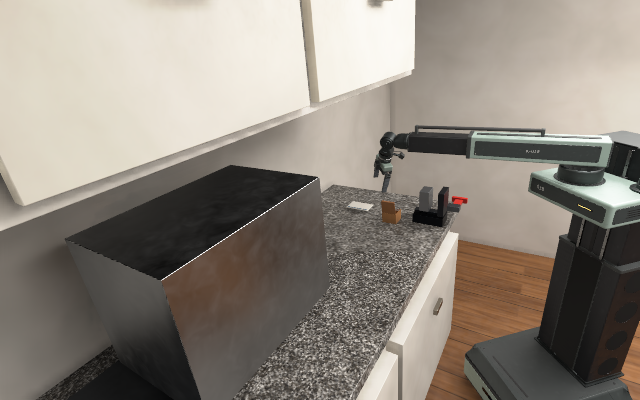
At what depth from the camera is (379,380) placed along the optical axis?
1.197 metres

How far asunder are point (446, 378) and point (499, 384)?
0.374 metres

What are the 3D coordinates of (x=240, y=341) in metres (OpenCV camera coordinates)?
(-0.223, 0.396, 0.987)

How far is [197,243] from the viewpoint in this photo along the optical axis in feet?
2.846

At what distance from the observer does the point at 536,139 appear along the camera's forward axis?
1.316m

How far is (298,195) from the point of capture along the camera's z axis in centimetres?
112.1

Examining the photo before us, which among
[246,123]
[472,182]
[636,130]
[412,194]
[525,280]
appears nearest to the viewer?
[246,123]

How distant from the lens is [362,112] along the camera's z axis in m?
2.748

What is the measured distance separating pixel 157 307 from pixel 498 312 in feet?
7.832

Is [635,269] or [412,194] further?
[412,194]

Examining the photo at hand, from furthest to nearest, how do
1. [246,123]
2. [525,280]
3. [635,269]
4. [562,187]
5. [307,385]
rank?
[525,280] > [635,269] > [562,187] > [307,385] > [246,123]

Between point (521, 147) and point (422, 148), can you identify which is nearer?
point (521, 147)

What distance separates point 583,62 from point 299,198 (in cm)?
239.1

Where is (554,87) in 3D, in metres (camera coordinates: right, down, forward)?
(1.662, -0.798, 2.500)

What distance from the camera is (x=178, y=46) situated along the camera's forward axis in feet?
2.061

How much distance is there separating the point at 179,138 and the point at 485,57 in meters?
2.674

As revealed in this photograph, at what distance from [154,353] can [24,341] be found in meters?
0.467

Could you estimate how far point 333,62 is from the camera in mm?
1067

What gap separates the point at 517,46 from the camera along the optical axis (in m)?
2.519

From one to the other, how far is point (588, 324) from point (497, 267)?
54.42 inches

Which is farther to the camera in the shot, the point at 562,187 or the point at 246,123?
the point at 562,187

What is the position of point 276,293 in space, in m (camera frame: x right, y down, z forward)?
(-0.136, 0.291, 1.099)

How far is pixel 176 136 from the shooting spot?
2.138 ft
